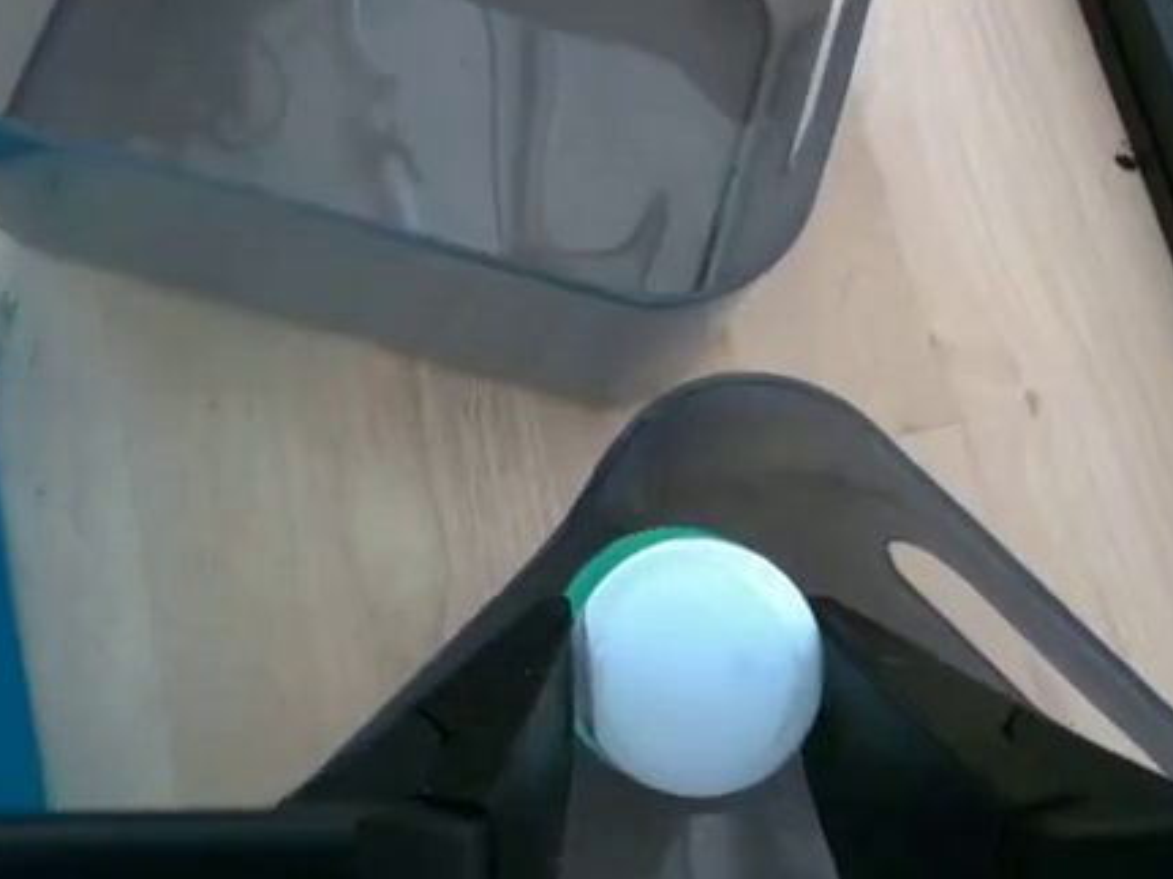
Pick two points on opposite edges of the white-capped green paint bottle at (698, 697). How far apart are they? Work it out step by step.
Physical size ~ 2.7 cm
Endpoints: (690, 530), (703, 796)
Size in the image = sqrt((703 - 690)**2 + (796 - 530)**2) = 266 px
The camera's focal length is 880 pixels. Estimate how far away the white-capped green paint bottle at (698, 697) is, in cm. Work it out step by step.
Depth = focal length * physical size / size in the image = 880 * 2.7 / 266 = 8.9 cm
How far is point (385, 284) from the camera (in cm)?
16.4
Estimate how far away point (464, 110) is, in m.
0.22
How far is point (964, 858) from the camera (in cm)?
6.4
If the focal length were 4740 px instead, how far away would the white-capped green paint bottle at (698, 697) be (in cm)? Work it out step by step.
Depth = focal length * physical size / size in the image = 4740 * 2.7 / 266 = 48.1 cm
